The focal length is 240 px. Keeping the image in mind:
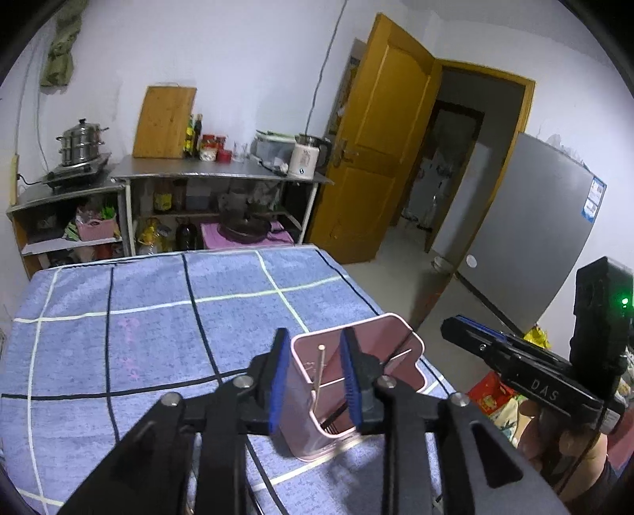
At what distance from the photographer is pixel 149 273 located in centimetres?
40.0

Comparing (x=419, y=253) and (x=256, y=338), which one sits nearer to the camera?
(x=256, y=338)

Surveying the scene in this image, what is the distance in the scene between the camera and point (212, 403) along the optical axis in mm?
67

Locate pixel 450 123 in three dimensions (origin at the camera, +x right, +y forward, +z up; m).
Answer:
(1.899, 2.519, 2.052)

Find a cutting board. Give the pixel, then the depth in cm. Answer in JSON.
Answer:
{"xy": [164, 123], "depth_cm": 97.9}

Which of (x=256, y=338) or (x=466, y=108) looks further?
(x=466, y=108)

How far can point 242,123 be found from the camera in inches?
50.05

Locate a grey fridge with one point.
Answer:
(527,221)

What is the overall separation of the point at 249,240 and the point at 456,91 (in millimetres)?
3117

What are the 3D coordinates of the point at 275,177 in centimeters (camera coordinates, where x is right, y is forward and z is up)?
(-18.9, 114.2, 47.0)

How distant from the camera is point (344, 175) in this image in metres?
1.481

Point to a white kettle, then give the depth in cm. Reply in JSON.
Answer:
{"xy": [305, 158], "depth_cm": 118.0}

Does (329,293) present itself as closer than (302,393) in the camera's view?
No

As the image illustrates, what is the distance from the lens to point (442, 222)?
2694 millimetres

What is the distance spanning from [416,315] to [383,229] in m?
0.797

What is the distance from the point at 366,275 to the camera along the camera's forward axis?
6.595 ft

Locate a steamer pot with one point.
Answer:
[81, 141]

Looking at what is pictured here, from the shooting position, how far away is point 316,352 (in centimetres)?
24.8

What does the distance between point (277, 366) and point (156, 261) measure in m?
0.461

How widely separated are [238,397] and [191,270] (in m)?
0.430

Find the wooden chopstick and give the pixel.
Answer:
(319, 370)

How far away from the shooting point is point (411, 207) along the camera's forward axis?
345.7 centimetres
